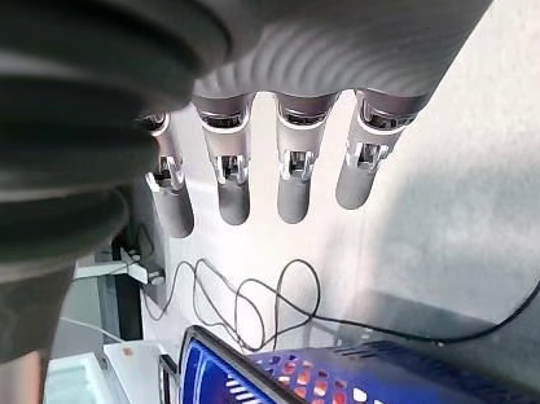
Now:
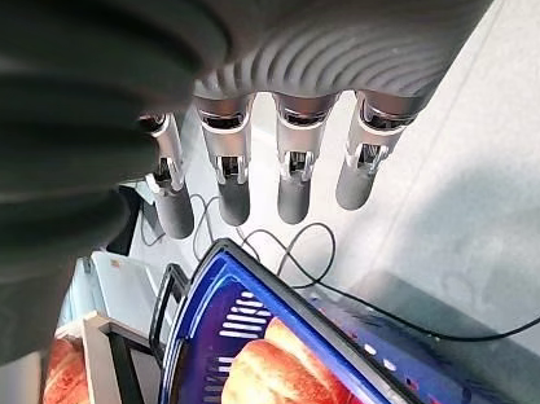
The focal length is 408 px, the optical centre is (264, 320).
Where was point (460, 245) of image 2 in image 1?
[428, 248]
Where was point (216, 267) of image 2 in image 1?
[194, 354]
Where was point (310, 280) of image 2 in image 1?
[305, 316]
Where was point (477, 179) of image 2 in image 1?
[421, 181]
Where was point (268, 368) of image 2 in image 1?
out of view
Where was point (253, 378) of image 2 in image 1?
out of view
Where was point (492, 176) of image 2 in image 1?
[435, 175]
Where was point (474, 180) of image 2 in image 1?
[419, 183]
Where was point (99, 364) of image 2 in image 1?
out of view
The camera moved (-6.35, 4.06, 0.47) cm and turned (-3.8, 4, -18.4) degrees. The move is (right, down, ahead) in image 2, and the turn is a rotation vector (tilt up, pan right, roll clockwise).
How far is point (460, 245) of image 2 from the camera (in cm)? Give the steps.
Match in image 1: (428, 248)
Lens distortion: small
With the camera's turn undone = (428, 248) rotated by (3.8, -4, 18.4) degrees = (416, 273)
Parallax in x = 416 - 460 = -44 px
Pixels from centre = 416 - 264 = 152 px
Depth = (focal length · move right - pixels from centre · move ahead) / parallax = (408 · (-6.35) - 152 · 0.47) / (-44) = (-2590.8 - 71.44) / (-44) = -2662.24 / (-44) = 60.5 cm
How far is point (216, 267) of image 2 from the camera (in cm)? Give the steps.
Match in image 1: (194, 354)
Lens distortion: small
With the camera's turn undone = (194, 354) rotated by (3.8, -4, 18.4) degrees = (162, 299)
Parallax in x = 162 - 216 = -54 px
Pixels from centre = 162 - 264 = -102 px
Depth = (focal length · move right - pixels from centre · move ahead) / parallax = (408 · (-6.35) - (-102) · 0.47) / (-54) = (-2590.8 - (-47.94)) / (-54) = -2542.86 / (-54) = 47.1 cm
